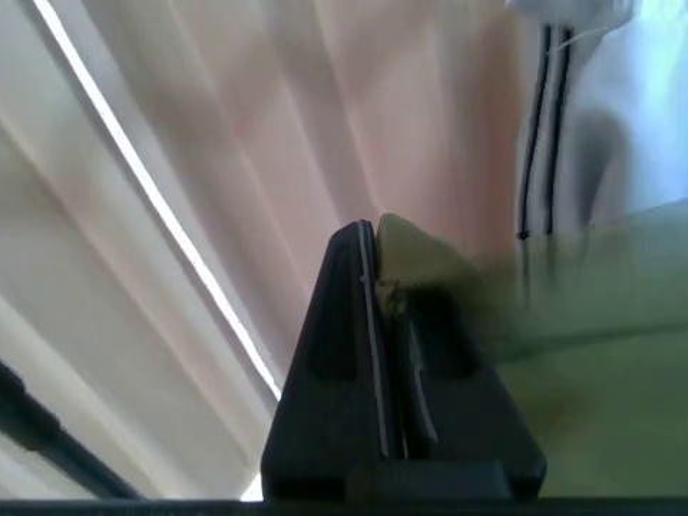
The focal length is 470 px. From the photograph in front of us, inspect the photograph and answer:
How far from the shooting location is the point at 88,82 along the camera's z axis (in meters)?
0.390

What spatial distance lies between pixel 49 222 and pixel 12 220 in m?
0.031

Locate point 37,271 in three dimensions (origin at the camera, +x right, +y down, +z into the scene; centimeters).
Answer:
(-31.4, 1.4, 46.4)

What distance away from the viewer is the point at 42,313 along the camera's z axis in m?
0.490

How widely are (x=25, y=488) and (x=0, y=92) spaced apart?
567mm

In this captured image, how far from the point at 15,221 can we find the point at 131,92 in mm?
168

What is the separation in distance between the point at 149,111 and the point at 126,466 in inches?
20.80

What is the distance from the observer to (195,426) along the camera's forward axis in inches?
27.17

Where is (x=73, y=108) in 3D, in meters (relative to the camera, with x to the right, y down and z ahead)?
(-0.236, -0.131, 0.395)

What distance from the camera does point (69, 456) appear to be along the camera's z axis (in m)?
0.328

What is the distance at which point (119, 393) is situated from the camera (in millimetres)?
589

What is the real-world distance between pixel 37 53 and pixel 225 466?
659 mm

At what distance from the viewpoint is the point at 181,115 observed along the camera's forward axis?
0.436m

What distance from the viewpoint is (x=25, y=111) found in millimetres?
381

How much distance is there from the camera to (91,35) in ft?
1.229

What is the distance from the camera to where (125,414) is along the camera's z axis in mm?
614

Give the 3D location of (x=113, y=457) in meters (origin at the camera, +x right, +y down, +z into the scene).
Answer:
(-0.328, 0.285, 0.647)

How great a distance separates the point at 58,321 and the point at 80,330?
0.026 metres
